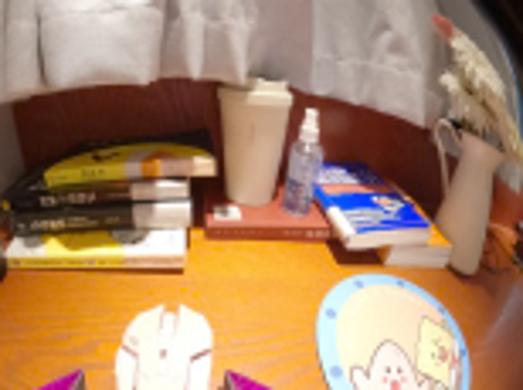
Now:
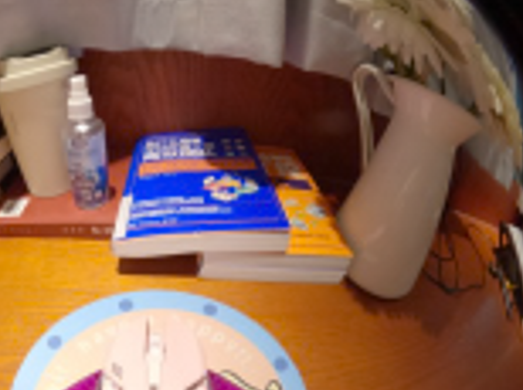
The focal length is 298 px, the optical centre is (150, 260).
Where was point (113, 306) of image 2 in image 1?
[352, 286]
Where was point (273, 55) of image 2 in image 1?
[421, 120]
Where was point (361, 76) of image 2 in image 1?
[439, 127]
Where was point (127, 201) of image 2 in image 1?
[335, 210]
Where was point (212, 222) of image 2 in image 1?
[395, 224]
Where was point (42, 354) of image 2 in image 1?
[327, 324]
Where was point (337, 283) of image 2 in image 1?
[444, 266]
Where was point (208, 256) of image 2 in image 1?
[393, 248]
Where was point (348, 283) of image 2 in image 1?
[448, 266]
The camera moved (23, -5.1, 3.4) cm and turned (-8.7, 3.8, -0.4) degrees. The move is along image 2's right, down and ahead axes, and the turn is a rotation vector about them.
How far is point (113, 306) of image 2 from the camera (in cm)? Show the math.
Match in image 1: (352, 286)
Lens distortion: too large to triangulate
Depth by eye ≈ 24.7 cm
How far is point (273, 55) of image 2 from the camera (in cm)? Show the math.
Match in image 1: (421, 120)
Lens distortion: too large to triangulate
Depth by eye ≈ 16.2 cm
